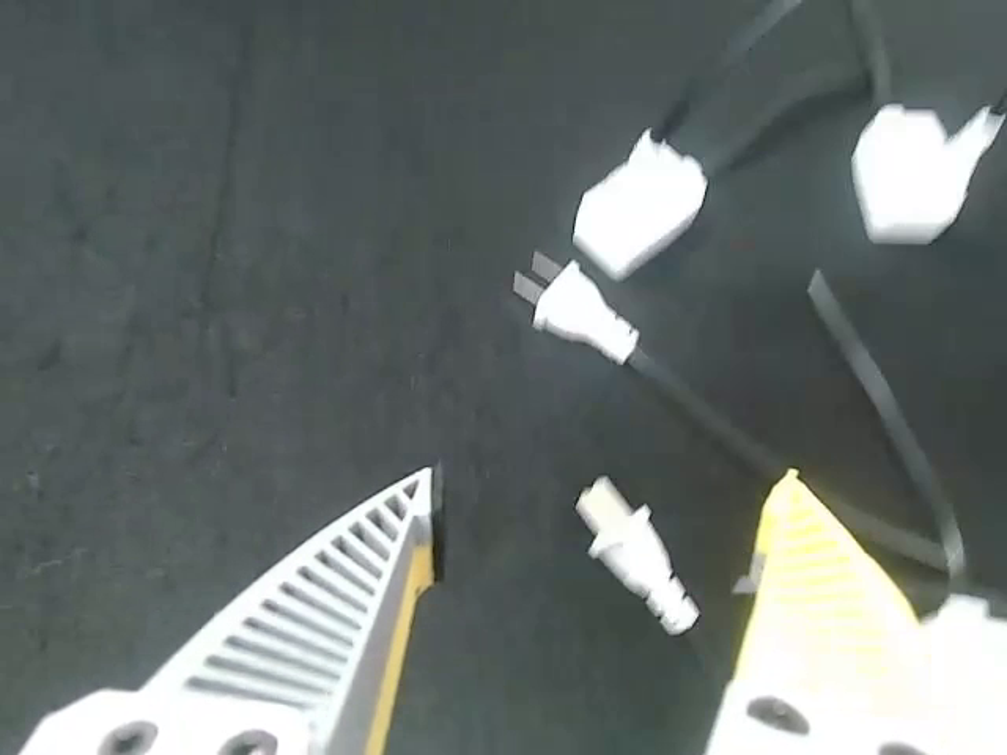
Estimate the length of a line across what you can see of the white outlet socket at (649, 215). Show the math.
True size ~ 3.8 cm
Endpoints: (607, 174), (674, 239)
Size in the image = sqrt((674 - 607)**2 + (239 - 174)**2) = 93 px
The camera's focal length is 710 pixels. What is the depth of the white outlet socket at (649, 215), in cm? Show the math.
Depth = focal length * true size / size in the image = 710 * 3.8 / 93 = 29.0 cm
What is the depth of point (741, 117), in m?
0.311
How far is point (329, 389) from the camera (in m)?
0.260
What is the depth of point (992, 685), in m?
0.221
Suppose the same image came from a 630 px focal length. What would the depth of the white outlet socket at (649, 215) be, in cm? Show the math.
Depth = focal length * true size / size in the image = 630 * 3.8 / 93 = 25.7 cm
